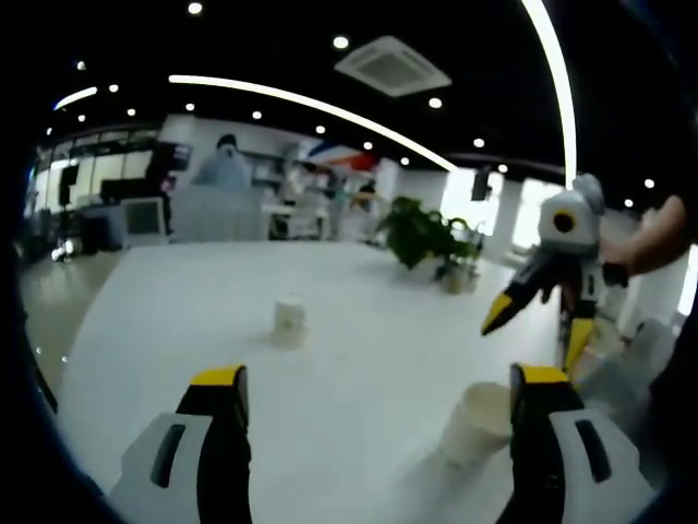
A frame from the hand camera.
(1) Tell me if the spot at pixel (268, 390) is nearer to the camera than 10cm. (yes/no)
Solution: No.
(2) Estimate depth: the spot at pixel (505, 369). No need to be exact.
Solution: The spot at pixel (505, 369) sits 39cm from the camera.
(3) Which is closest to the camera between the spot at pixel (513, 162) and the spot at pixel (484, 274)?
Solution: In this photo, of the spot at pixel (513, 162) and the spot at pixel (484, 274), the one closer to the camera is the spot at pixel (484, 274).
